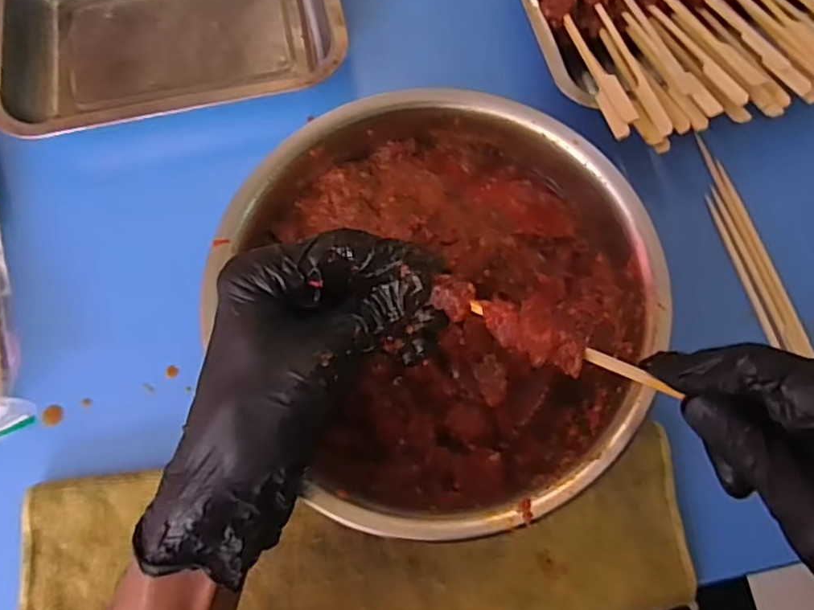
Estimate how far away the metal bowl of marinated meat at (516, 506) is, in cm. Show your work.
Edge pixels: (199, 313), (674, 313)
Actual size ≈ 27.7 cm
Size in pixels = 674 − 199 = 475 px
Focal length ≈ 620 px
Depth = focal length × actual size ÷ size in pixels = 620 × 27.7 ÷ 475 = 36.2 cm
